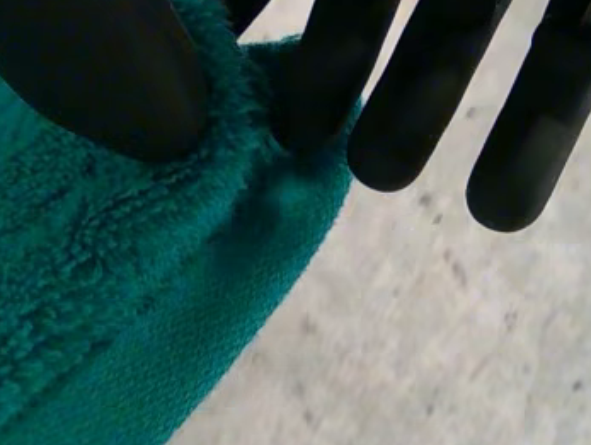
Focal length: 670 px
- Judge whether point (217, 403) lies more than 100 centimetres away from the camera.
Options: Yes | No
- No
- distance camera point (576, 437)
Options: 18.8 centimetres | 128.1 centimetres | 35.6 centimetres | 67.5 centimetres
- 67.5 centimetres
- How far away does point (414, 396) sit from the point where this was shot?
Options: 135.2 centimetres | 292.1 centimetres | 631.0 centimetres | 62.6 centimetres
- 62.6 centimetres
